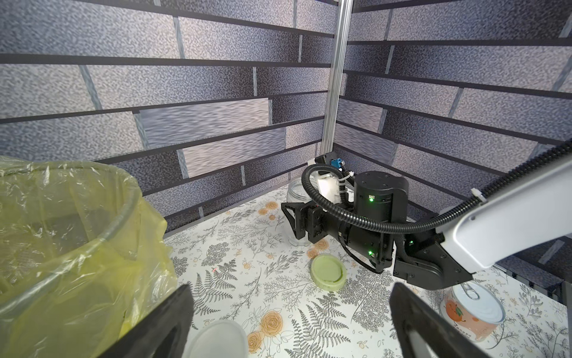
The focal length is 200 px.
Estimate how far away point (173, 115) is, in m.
0.476
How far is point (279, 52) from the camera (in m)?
0.597
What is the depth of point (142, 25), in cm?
38.6
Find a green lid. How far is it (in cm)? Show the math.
Location: (328, 274)
Opposite edges: (311, 264), (345, 280)
Apparent span = sqrt((345 - 311)**2 + (280 - 264)**2) = 38 px
Actual span ~ 7.9 cm
Depth = focal length * actual span / apparent span = 200 * 7.9 / 38 = 41.6 cm
